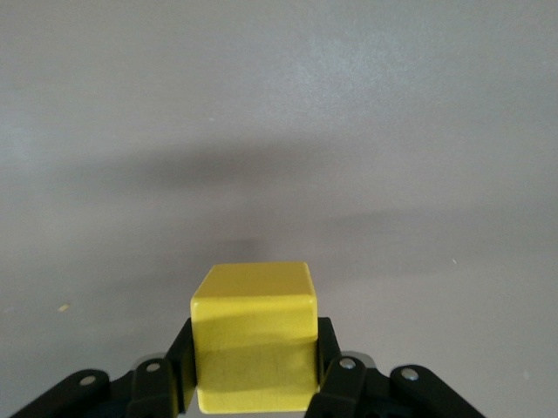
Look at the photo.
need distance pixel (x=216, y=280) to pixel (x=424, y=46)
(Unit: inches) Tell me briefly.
Measured point to point, pixel (x=216, y=280) and pixel (x=424, y=46) are 7.7 inches apart.
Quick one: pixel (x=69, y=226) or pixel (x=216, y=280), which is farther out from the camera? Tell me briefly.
When pixel (x=216, y=280) and pixel (x=69, y=226) are compared by camera distance, the farther is pixel (x=69, y=226).
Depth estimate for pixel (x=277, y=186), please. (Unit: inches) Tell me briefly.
Pixel (x=277, y=186) is at a depth of 9.6 inches.
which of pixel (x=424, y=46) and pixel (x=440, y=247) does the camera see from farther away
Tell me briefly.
Of pixel (x=424, y=46) and pixel (x=440, y=247), the one sitting further away is pixel (x=440, y=247).
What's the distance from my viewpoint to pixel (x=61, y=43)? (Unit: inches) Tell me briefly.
In camera coordinates, pixel (x=61, y=43) has a depth of 8.7 inches.
